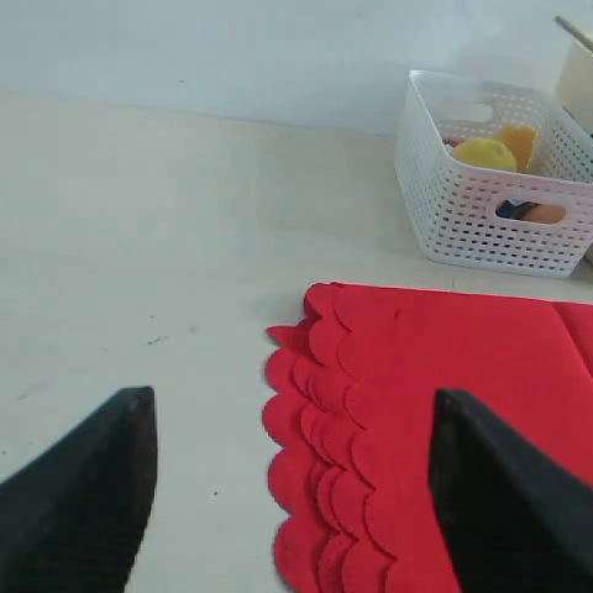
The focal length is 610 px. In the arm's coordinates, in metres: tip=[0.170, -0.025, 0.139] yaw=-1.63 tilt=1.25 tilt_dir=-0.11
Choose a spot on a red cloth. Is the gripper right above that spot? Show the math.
Red cloth: pixel (589, 379)
Spot straight below the gripper: below the image
Error right in the image: about 0.216 m
Error up in the image: about 0.186 m
Image right, in the arm's axes = (cos(yaw), sin(yaw)) = (cos(-1.63), sin(-1.63)) = (-0.059, -0.998)
Image up, in the arm's axes = (-sin(yaw), cos(yaw)) = (0.998, -0.059)
Move = error right * image right + error up * image up = 0.216 * (-0.059, -0.998) + 0.186 * (0.998, -0.059) = (0.173, -0.227) m
Goal = tip + move = (0.170, -0.025) + (0.173, -0.227) = (0.343, -0.252) m
Length of the move = sqrt(0.173^2 + (-0.227)^2) = 0.285 m
Lined up (within 0.02 m)? 0.285 >= 0.02, so no
